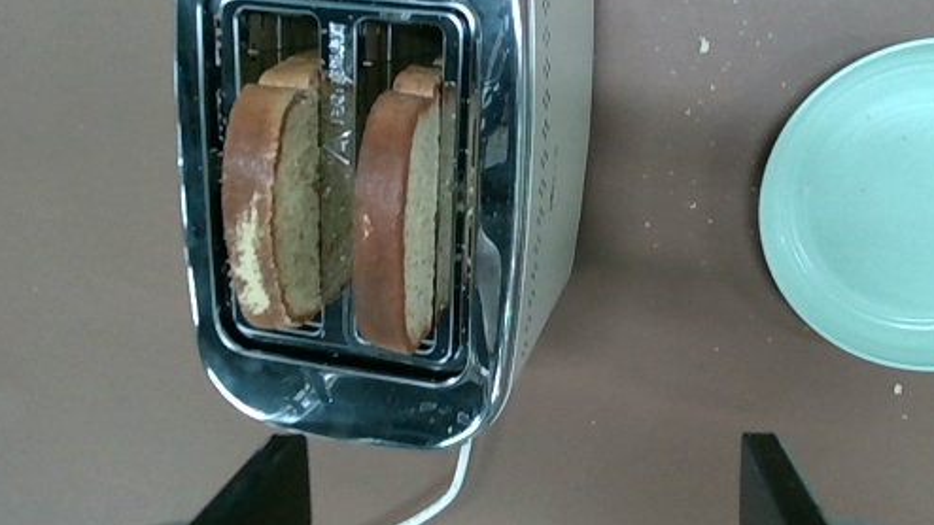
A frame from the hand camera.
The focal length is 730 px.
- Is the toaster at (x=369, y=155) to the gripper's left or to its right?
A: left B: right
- A: left
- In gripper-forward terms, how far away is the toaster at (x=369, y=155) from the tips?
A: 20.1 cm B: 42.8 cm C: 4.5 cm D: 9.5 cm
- D: 9.5 cm
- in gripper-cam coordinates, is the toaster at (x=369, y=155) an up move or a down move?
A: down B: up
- B: up
